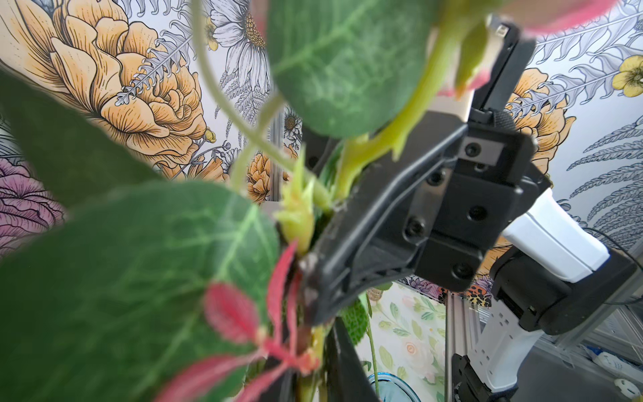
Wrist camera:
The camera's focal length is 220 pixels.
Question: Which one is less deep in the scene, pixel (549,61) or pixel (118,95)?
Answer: Pixel (118,95).

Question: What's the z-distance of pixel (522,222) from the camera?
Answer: Approximately 0.25 meters.

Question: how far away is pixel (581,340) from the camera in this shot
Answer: Approximately 0.66 meters.

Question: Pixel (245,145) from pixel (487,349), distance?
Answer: Approximately 0.79 meters.

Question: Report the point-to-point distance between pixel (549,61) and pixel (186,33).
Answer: Approximately 0.82 meters.

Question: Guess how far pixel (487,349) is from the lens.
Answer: Approximately 0.42 meters.

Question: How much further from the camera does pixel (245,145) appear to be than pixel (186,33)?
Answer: Approximately 0.26 meters.

